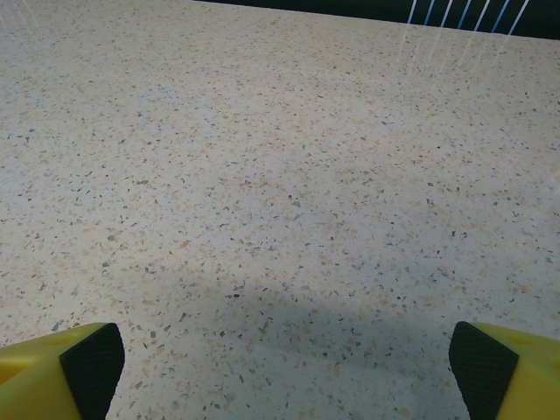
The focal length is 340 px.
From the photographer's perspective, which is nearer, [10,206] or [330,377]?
[330,377]

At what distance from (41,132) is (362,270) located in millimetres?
249

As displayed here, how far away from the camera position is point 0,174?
22.5 centimetres

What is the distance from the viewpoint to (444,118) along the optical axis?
27.1cm

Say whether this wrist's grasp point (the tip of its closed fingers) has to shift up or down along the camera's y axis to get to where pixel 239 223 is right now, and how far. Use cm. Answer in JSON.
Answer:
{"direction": "up", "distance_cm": 2.9}

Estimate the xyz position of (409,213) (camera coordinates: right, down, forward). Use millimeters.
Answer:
(79, 0, 211)

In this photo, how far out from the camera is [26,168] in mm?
229

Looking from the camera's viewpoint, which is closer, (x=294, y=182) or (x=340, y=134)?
(x=294, y=182)

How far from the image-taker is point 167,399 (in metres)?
0.146

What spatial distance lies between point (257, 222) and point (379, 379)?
0.104 metres

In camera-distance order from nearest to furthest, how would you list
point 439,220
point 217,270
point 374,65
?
point 217,270 → point 439,220 → point 374,65

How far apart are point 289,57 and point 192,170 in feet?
0.547

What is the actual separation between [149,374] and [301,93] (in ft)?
0.765

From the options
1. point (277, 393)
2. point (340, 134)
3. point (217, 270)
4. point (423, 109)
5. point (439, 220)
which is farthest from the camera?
point (423, 109)

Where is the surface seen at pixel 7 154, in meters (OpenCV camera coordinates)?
(-0.192, -0.041, 0.237)

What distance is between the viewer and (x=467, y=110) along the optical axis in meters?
0.278

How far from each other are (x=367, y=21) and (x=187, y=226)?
321mm

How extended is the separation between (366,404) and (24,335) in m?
0.162

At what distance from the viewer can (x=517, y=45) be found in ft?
1.145

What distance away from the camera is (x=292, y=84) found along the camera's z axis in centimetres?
29.6

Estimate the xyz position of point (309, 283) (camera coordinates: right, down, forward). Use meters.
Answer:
(0.015, 0.037, 0.181)

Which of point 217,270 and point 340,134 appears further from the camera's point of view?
point 340,134

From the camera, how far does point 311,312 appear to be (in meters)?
0.171

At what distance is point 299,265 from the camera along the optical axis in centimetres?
18.7

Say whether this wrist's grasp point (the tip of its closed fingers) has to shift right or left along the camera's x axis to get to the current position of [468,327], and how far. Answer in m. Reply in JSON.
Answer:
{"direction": "right", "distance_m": 0.045}

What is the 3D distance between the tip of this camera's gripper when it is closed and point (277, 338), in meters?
0.074

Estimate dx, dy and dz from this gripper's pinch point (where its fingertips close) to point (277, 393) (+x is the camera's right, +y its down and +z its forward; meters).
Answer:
(-0.003, 0.044, 0.055)
